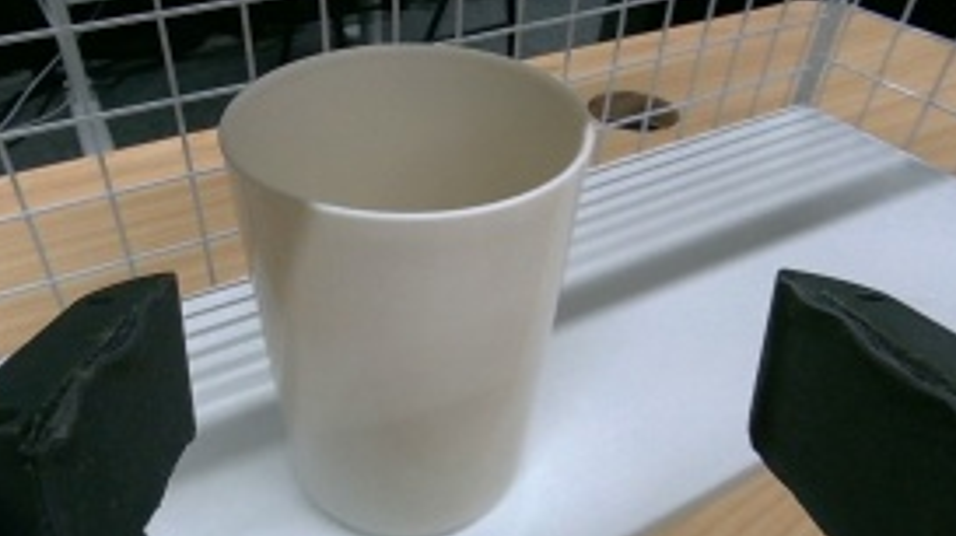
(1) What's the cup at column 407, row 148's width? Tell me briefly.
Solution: Probably around 6.4 cm.
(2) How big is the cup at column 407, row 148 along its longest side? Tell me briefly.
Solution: Probably 11.8 cm.
